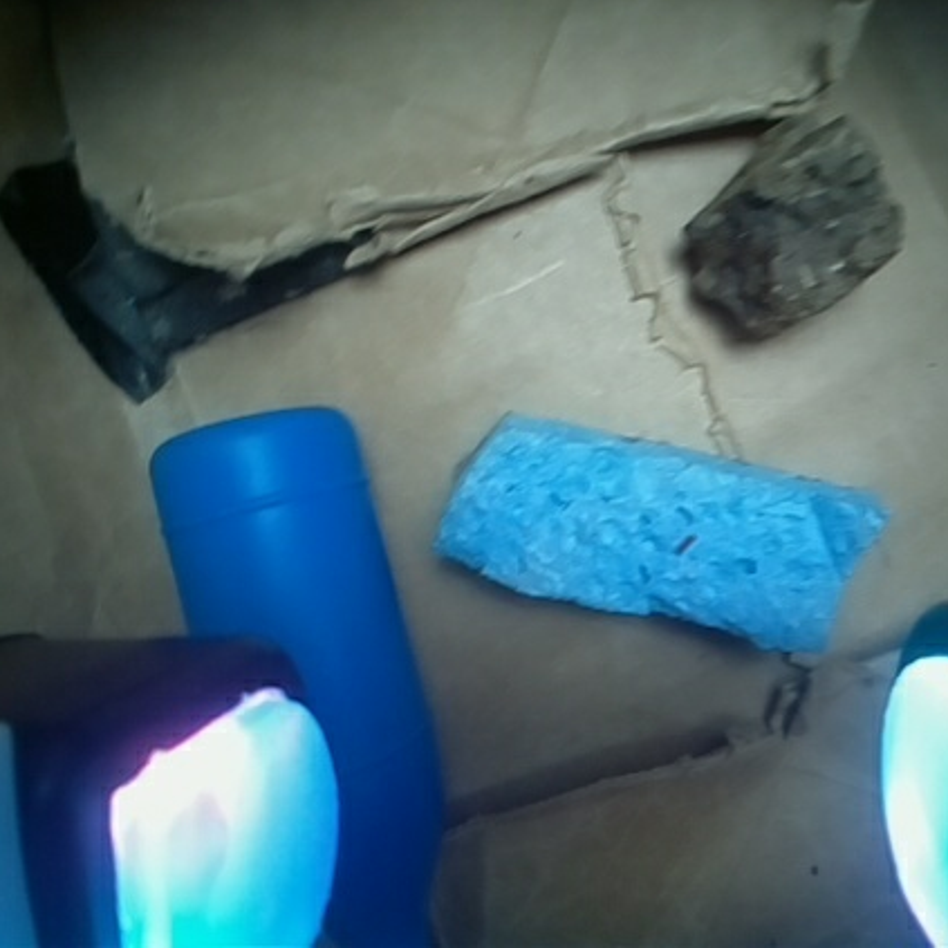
If a robot sorting these two by position mixed up its rule and ordered them right-to-left instead of left-to-right, which comes first, the blue bottle @ (301, 615) or the pale sponge @ (660, 532)?
=> the pale sponge
If the arm swaps the places of the blue bottle @ (301, 615) and the pale sponge @ (660, 532), which way does the pale sponge @ (660, 532) travel in the image, left or right?
=> left
Which side should I shove the dark rock @ (794, 229) from, right or left, so it slides out of the frame across the more distant side edge?
=> right
